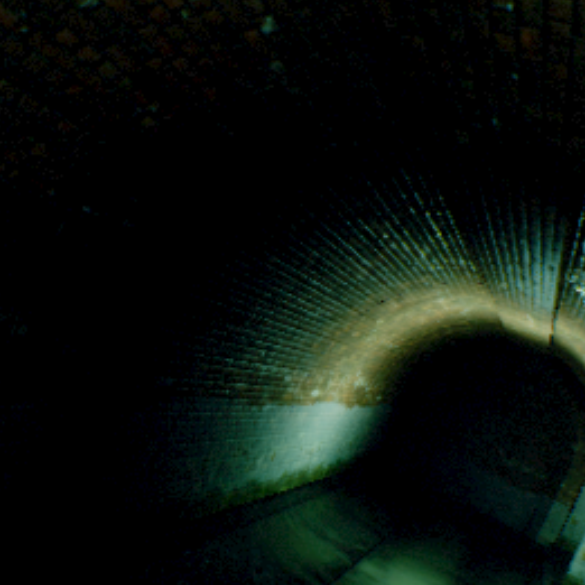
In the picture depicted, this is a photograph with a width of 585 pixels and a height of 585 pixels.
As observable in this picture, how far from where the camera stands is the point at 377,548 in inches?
535

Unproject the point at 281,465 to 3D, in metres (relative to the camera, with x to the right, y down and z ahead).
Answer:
(-0.22, 2.80, 11.19)

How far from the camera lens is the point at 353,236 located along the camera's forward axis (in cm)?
707

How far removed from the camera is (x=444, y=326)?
571 inches

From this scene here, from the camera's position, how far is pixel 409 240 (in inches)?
299

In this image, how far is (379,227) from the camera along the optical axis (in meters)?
6.95

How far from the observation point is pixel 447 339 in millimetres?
16647

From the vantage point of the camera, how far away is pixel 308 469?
507 inches

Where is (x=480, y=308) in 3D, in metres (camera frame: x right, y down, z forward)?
(3.05, 0.38, 12.57)

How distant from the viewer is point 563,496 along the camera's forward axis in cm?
1798

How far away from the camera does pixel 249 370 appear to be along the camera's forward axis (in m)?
8.37
